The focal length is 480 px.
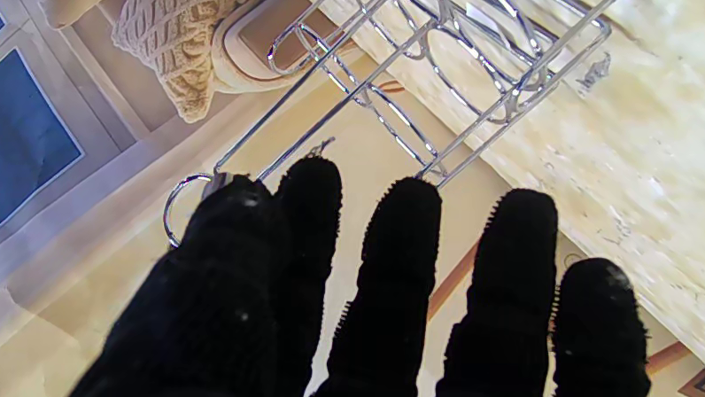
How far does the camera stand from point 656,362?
38.9cm

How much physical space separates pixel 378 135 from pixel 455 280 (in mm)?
169

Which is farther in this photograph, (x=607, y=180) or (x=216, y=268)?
(x=607, y=180)

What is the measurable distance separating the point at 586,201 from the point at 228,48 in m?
0.42

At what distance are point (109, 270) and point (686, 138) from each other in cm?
49.4

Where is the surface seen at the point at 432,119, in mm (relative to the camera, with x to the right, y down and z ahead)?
(73, -73, 466)

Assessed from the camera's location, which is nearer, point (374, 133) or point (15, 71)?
point (374, 133)

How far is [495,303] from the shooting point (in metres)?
0.12

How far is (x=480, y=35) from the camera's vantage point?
268 mm

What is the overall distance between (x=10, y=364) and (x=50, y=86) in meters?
0.35

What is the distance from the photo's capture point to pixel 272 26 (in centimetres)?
57.8

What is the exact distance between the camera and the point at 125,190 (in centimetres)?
51.9

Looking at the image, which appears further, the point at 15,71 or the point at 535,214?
the point at 15,71

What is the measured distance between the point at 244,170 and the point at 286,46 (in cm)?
16.3

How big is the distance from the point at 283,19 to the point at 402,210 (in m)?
0.51

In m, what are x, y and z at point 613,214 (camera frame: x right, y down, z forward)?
(0.156, 0.011, 0.303)

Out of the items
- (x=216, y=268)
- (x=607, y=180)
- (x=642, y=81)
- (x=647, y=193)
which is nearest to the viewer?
(x=216, y=268)

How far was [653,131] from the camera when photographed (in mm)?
210

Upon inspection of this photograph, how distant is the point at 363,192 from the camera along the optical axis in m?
0.49

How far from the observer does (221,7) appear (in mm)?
584

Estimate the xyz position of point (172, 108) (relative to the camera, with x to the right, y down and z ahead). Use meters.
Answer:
(-0.209, -0.103, 0.553)

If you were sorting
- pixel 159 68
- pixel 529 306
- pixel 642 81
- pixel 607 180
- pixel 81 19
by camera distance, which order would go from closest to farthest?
pixel 529 306, pixel 642 81, pixel 607 180, pixel 159 68, pixel 81 19

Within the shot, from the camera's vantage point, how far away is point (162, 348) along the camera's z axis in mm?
62
